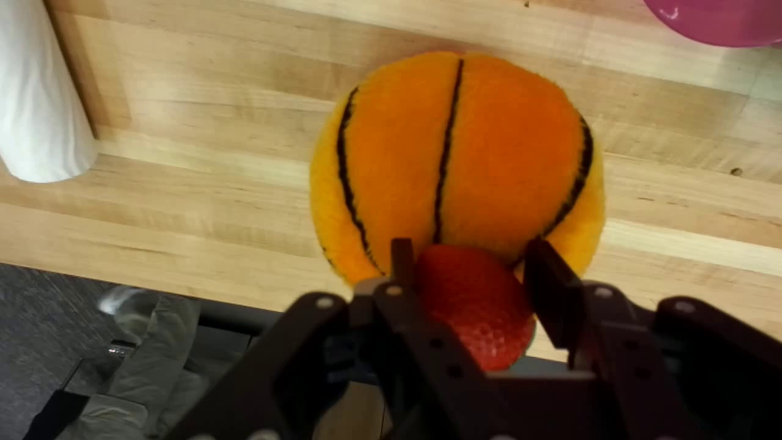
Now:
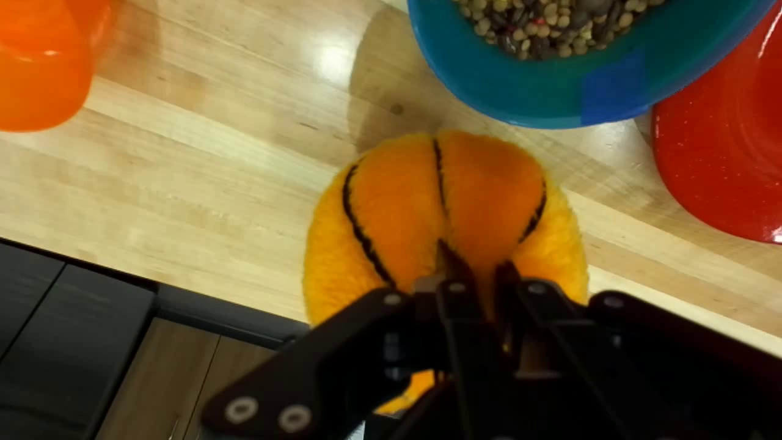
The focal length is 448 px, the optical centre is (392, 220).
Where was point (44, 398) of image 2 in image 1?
out of view
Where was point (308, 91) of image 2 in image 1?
[654, 172]
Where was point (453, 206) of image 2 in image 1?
moved
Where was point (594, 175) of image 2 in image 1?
out of view
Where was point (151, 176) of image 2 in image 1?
hidden
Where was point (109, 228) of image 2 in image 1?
hidden
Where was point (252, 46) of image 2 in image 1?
[613, 148]
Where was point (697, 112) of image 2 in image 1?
out of view
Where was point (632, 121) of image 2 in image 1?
out of view
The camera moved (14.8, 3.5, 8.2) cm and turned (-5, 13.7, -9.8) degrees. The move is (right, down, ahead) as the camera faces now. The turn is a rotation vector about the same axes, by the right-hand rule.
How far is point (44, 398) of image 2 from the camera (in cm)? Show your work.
In image 1: out of view, so can't triangulate
Estimated depth ≈ 185.9 cm
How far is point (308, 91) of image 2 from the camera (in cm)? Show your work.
In image 1: (654, 172)
Lens distortion: small
Corrected for the turn = (654, 172) rotated by (5, -13.7, 9.8) degrees = (535, 172)
Disparity in x = 535 - 308 = 227 px
Pixels from centre = 535 - 392 = 143 px
Depth = (focal length * move right - pixels from centre * move ahead) / disparity = (448 * 14.8 - 143 * 8.2) / 227 = (6630.4 - 1172.6) / 227 = 5457.8 / 227 = 24.0 cm
